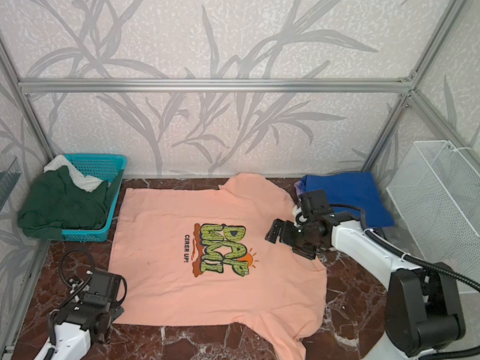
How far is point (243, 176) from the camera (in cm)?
124.6
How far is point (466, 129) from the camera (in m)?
0.812
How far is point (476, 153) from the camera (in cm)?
77.9
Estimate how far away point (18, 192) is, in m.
1.013
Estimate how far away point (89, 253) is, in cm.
102.1
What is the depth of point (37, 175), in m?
1.115
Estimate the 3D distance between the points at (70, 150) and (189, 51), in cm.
57.5
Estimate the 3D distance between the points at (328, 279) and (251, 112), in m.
0.594
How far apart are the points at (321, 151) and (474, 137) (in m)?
0.473
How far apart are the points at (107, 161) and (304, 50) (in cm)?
76.3
